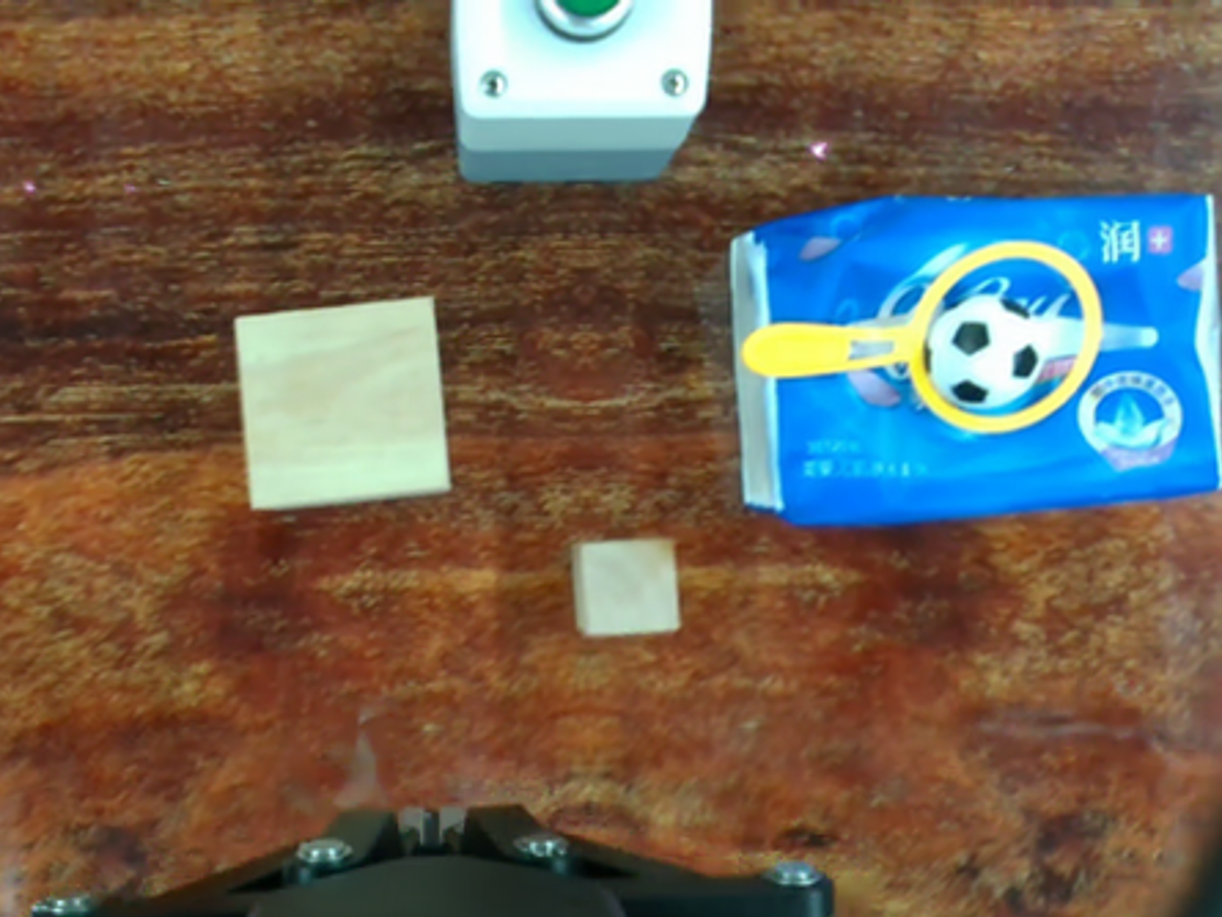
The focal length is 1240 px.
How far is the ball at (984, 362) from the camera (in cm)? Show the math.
Physical span ≈ 3.5 cm
Edge pixels: (984, 297), (984, 410)
Span in the image = 410 − 297 = 113 px
Depth = focal length × physical span / span in the image = 1240 × 3.5 / 113 = 38.4 cm
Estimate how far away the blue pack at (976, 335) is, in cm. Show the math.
Physical span ≈ 10.0 cm
Edge pixels: (967, 199), (989, 511)
Span in the image = √((989 − 967)² + (511 − 199)²) = 313 px
Depth = focal length × physical span / span in the image = 1240 × 10.0 / 313 = 39.6 cm
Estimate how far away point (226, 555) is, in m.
0.44
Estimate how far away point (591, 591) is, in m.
0.41
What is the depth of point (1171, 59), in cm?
43.7
